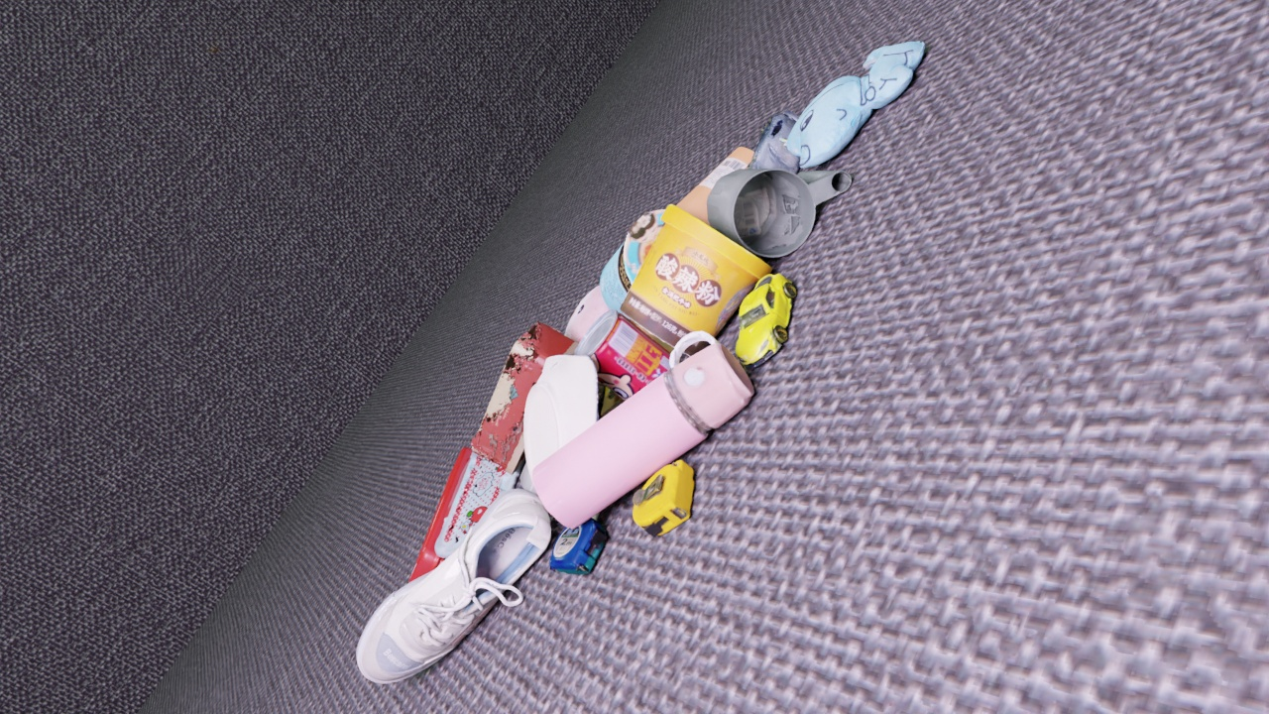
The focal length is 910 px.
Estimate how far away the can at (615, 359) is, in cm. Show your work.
Edge pixels: (593, 323), (657, 377)
True span across the line of sight ≈ 8.3 cm
Span in the image = √((657 - 593)² + (377 - 323)²) = 84 px
Distance from the camera = focal length · true span / span in the image = 910 · 8.3 / 84 = 89.9 cm
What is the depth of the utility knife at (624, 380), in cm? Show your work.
Edge pixels: (610, 338), (627, 398)
True span across the line of sight ≈ 7.1 cm
Span in the image = √((627 - 610)² + (398 - 338)²) = 62 px
Distance from the camera = focal length · true span / span in the image = 910 · 7.1 / 62 = 104.2 cm
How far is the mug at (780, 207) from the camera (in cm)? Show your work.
Edge pixels: (713, 185), (846, 190)
True span across the line of sight ≈ 13.3 cm
Span in the image = √((846 - 713)² + (190 - 185)²) = 133 px
Distance from the camera = focal length · true span / span in the image = 910 · 13.3 / 133 = 91.0 cm
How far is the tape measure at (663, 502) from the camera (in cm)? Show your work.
Edge pixels: (665, 465), (665, 534)
True span across the line of sight ≈ 5.5 cm
Span in the image = 534 - 465 = 69 px
Distance from the camera = focal length · true span / span in the image = 910 · 5.5 / 69 = 72.5 cm
